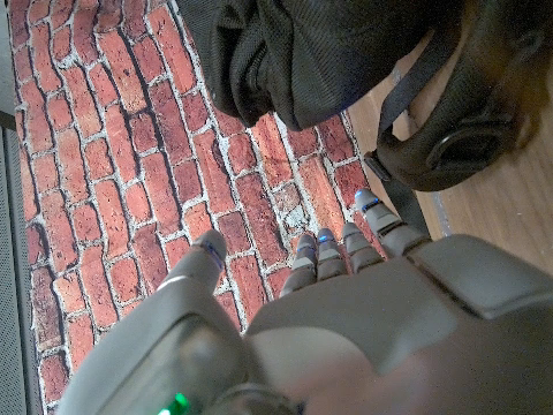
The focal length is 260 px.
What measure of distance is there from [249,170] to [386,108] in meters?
0.381

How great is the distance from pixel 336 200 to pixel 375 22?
1.451 feet

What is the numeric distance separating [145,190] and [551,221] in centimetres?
67.3

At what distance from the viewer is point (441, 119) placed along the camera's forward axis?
4.78 inches

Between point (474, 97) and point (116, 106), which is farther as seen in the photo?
point (116, 106)

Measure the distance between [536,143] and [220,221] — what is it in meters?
0.524

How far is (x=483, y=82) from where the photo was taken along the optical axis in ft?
0.349

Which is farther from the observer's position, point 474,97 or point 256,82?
point 256,82

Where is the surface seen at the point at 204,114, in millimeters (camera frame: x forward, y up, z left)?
(612, 197, 164)

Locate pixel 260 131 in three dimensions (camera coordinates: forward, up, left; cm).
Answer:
(57.9, 15.4, 3.2)

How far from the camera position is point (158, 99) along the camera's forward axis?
2.098ft

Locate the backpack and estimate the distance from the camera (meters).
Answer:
(311, 58), 0.118 meters

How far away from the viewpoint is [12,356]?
1175 millimetres

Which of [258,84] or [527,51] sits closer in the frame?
[527,51]

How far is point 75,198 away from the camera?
2.154 ft

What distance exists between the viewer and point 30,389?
3.936ft

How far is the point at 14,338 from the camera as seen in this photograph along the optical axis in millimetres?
1198

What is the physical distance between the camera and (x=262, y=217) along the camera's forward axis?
560 mm
